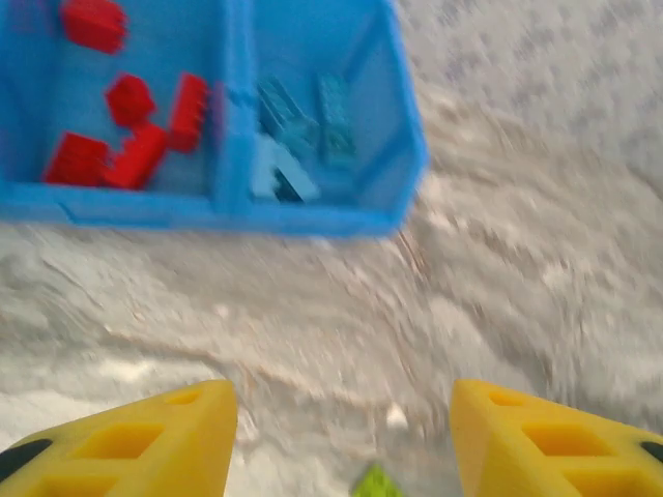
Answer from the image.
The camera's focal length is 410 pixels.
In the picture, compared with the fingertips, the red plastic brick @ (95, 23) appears higher.
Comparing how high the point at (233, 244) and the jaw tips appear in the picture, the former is higher.
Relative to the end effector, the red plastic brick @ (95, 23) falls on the left.
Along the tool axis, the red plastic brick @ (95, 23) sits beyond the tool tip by 33 cm.
